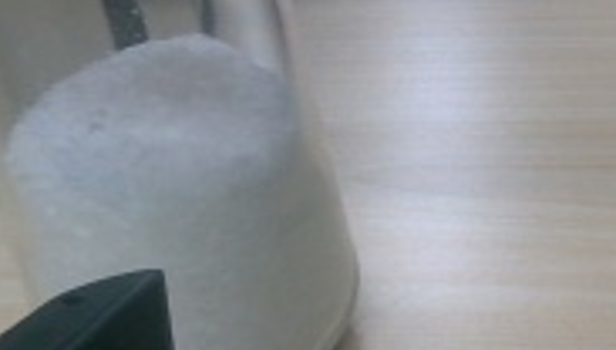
the spot at pixel 476,122 rearward offset from the spot at pixel 341,257 (centimeters): 10.0
3D distance between the spot at pixel 614,348 and the spot at pixel 540,227 (centimeters): 5.0
direct distance the spot at pixel 341,257–the spot at pixel 476,122 (centimeters): 11.7
the spot at pixel 590,116 depth (from camera) (centimeters): 24.2
direct distance the spot at pixel 590,116–the spot at pixel 334,28 (centimeters): 14.1
depth to the spot at pixel 614,348 (centimeters): 14.7
distance from camera to the spot at pixel 62,55 (centimeters): 11.2
